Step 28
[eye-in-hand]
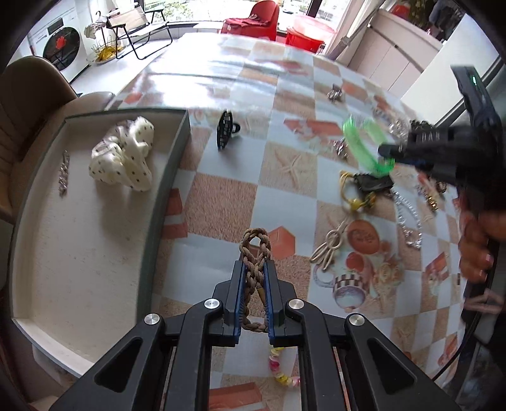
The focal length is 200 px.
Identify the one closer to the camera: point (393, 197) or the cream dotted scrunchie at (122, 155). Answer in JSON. {"estimate": "cream dotted scrunchie at (122, 155)"}
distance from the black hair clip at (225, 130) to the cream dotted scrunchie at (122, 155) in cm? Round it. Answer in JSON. {"estimate_cm": 11}
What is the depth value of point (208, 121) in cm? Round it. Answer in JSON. {"estimate_cm": 22}
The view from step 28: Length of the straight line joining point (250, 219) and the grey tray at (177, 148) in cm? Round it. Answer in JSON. {"estimate_cm": 10}
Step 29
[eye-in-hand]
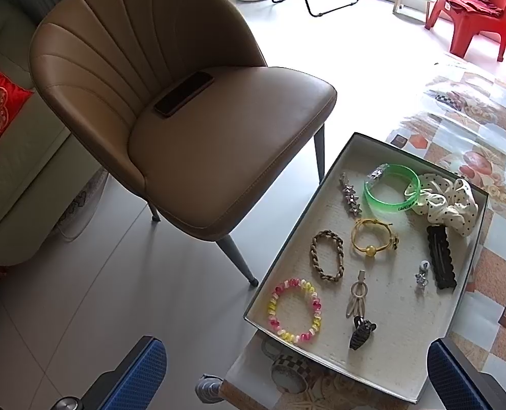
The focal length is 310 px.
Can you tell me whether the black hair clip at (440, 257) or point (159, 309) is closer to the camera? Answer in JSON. {"estimate": "black hair clip at (440, 257)"}
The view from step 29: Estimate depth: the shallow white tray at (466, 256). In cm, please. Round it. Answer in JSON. {"estimate_cm": 33}
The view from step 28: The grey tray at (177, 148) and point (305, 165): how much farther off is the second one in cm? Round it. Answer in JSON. {"estimate_cm": 4}
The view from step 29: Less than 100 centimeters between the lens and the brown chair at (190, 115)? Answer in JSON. {"estimate": true}
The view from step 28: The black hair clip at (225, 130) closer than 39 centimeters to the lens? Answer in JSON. {"estimate": true}
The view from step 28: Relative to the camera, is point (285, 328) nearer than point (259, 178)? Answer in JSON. {"estimate": true}
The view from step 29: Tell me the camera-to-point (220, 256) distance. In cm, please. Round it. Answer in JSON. {"estimate_cm": 103}
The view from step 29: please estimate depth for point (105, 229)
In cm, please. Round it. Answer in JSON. {"estimate_cm": 119}
